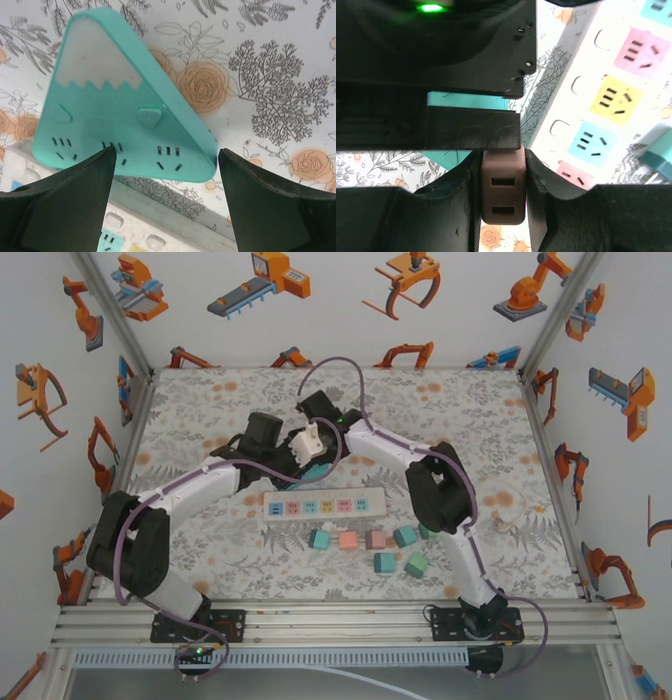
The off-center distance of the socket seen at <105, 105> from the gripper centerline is 38 millimeters to the left.
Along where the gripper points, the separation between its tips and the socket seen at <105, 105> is 11 millimeters.
